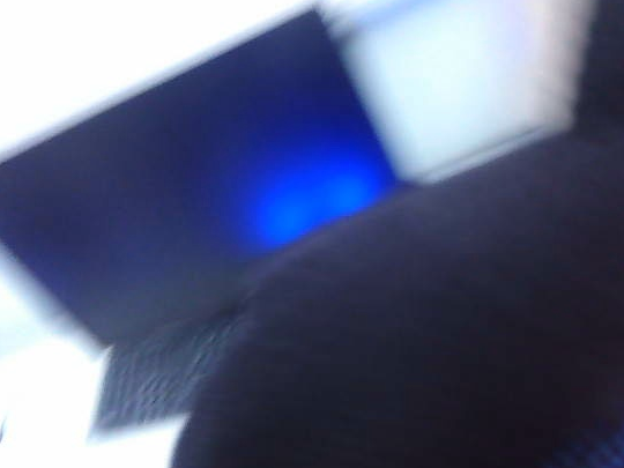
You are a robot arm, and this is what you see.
Along the camera's viewing axis, the spot at pixel column 507, row 135 is 75 cm out.
The photo places the spot at pixel column 163, row 306 at a depth of 77 cm.
Measured point to point, the spot at pixel column 487, row 53 and the spot at pixel column 163, row 306 are 57 cm apart.
